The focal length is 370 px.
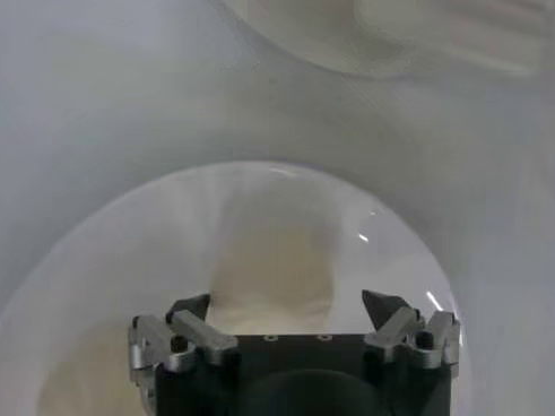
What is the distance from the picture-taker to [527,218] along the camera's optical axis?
0.318 m

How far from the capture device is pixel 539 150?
321 millimetres

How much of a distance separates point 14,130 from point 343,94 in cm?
21.4

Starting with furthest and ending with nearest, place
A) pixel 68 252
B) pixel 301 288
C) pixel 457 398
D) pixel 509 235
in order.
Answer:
pixel 509 235 > pixel 457 398 > pixel 301 288 > pixel 68 252

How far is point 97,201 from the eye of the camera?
0.750 feet

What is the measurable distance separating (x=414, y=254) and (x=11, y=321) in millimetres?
255

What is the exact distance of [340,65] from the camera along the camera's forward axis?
27.0 centimetres

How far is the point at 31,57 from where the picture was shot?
219 millimetres

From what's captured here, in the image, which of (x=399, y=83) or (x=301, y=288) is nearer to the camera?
(x=301, y=288)

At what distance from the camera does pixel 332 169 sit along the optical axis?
271 mm

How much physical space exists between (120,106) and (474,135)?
26.7cm

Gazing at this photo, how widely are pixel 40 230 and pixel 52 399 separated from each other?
3.97 inches

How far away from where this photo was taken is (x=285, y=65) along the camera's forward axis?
0.857 feet

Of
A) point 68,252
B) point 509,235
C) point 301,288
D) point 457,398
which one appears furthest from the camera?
point 509,235

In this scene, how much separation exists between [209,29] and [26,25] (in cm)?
10.8

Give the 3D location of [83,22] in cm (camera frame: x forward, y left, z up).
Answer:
(22.6, 11.9, 11.4)

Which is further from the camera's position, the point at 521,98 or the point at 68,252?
the point at 521,98

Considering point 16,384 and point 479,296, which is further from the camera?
point 479,296

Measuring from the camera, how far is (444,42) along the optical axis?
0.295 metres

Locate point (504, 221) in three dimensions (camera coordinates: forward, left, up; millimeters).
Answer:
(312, -190, -11)

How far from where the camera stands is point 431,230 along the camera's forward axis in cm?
29.3

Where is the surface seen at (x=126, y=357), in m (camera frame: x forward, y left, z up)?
(0.225, 0.093, -0.092)

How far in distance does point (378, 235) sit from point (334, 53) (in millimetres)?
133
